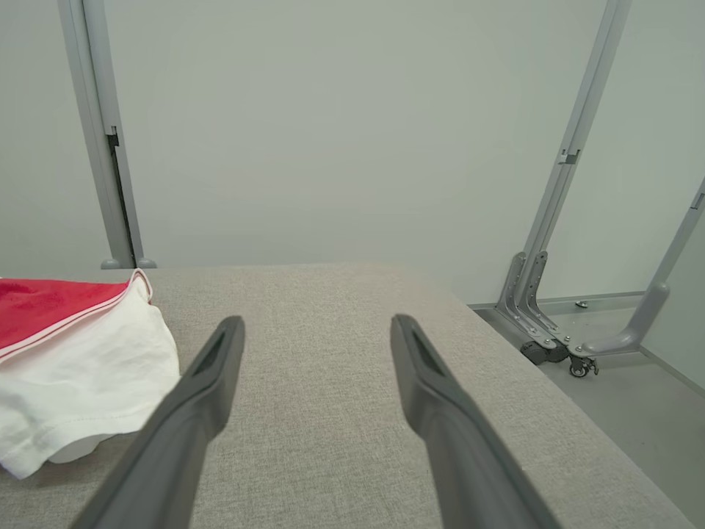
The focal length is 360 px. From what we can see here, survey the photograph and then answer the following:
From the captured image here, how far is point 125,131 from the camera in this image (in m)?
0.65

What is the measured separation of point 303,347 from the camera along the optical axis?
322mm

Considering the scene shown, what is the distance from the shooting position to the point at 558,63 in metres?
0.88

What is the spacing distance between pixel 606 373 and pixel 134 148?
1.24 metres

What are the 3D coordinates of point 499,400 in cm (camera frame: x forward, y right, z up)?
(30.6, 12.1, -11.3)

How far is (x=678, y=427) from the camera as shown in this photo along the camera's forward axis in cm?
82.8

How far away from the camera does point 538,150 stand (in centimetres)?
94.8

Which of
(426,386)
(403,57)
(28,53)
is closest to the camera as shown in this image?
(426,386)

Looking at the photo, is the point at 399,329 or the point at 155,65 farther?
the point at 155,65

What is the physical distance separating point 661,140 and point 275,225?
3.407ft

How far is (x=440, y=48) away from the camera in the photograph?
0.78 metres

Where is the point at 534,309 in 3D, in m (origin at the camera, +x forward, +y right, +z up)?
(1.117, 0.529, -0.135)

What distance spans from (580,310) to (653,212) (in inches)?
13.51

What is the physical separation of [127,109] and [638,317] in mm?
1235

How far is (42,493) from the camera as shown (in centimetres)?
16.4

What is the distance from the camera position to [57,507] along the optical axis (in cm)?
16.0

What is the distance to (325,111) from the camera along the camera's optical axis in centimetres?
75.6

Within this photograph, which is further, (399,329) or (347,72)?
(347,72)

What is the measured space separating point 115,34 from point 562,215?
1100mm

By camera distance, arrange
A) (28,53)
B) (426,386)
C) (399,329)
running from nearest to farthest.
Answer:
(426,386) → (399,329) → (28,53)

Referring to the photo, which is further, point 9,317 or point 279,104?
point 279,104

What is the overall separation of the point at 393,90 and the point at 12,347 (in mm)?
773

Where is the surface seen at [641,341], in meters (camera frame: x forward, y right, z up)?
(0.959, 0.720, -0.194)
